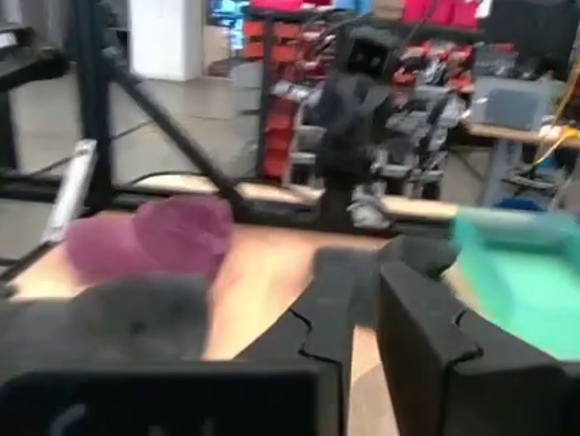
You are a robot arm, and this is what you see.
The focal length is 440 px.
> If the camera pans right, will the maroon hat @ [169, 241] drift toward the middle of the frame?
No.
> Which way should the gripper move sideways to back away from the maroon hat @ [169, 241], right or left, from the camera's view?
Right.
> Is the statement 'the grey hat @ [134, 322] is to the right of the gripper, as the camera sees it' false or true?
False.
